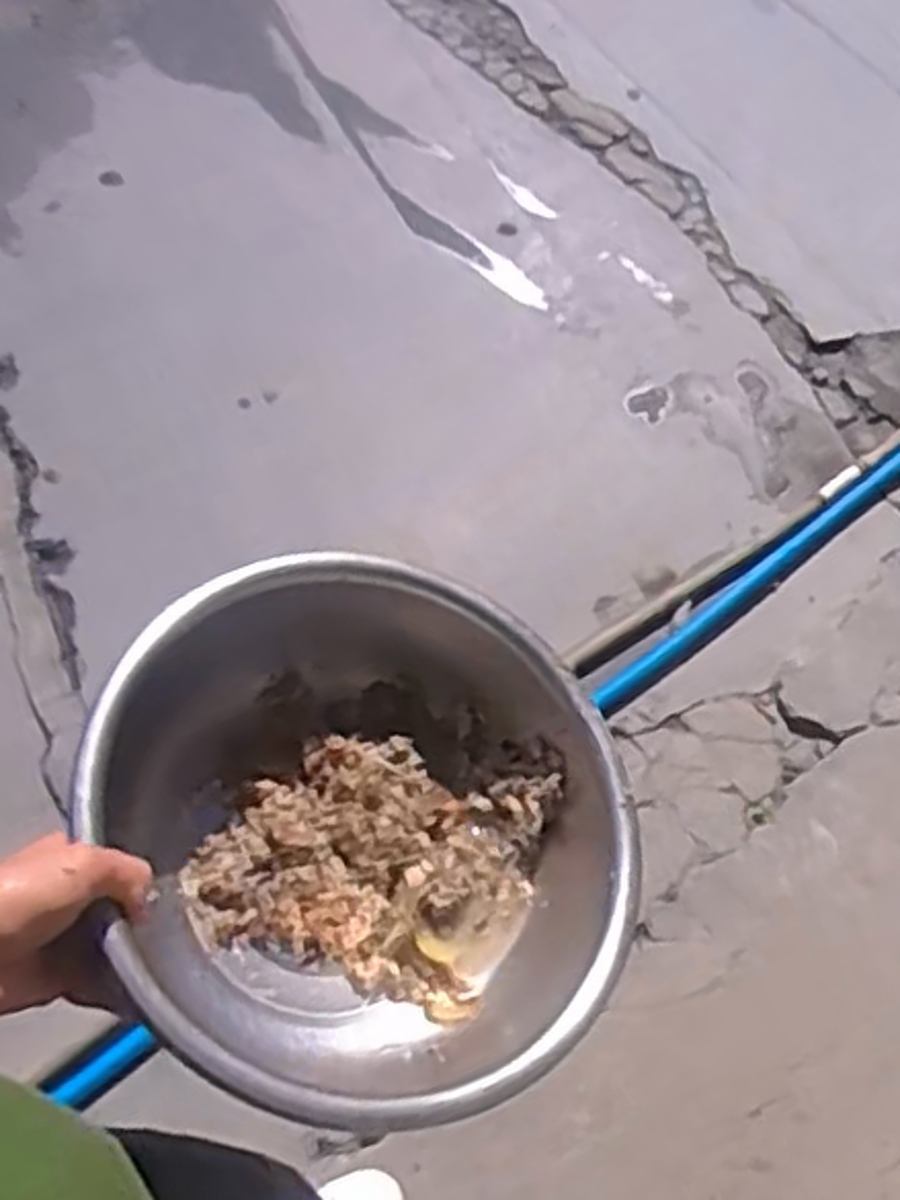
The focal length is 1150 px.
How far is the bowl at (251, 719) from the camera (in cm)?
66.6
